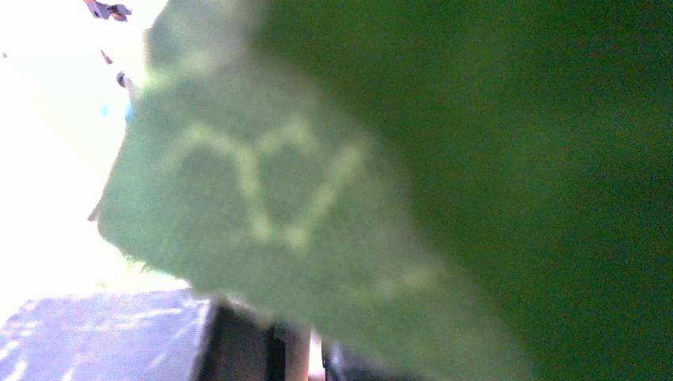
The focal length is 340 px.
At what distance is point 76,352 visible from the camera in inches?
1.22

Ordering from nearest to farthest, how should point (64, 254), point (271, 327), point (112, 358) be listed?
point (112, 358) < point (271, 327) < point (64, 254)

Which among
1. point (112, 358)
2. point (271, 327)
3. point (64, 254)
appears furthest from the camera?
point (64, 254)

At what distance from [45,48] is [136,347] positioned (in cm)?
82.4

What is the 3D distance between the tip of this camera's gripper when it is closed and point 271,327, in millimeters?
98

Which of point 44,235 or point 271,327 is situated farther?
point 44,235

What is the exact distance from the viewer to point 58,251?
0.36 meters

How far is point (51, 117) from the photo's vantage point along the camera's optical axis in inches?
21.31

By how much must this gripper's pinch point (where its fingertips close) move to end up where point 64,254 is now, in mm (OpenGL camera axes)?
(-281, -52, -211)

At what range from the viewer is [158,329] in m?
0.03

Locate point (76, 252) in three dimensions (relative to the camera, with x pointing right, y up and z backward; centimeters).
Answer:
(-27.9, -7.0, -36.7)

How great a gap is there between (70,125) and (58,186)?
0.14m

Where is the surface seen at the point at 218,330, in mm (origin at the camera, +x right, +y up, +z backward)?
(-13, -16, -39)

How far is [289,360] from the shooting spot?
7.0cm

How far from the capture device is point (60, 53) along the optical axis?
24.33 inches

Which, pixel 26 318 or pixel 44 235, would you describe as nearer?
pixel 26 318

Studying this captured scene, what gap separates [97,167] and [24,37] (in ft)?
1.15

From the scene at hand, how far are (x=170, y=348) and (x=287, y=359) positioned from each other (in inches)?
1.60

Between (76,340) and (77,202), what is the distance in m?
0.52

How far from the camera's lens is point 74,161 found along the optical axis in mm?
490

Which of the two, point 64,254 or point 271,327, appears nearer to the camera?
point 271,327

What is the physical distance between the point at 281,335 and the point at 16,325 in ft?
0.12

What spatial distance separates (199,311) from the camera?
3.4 centimetres

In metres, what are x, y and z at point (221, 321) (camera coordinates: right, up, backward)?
(-0.013, -0.016, -0.040)

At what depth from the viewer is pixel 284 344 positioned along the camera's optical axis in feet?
0.21

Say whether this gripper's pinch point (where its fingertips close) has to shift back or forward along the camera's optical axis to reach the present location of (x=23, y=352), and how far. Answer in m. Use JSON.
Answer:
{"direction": "back", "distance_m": 0.118}
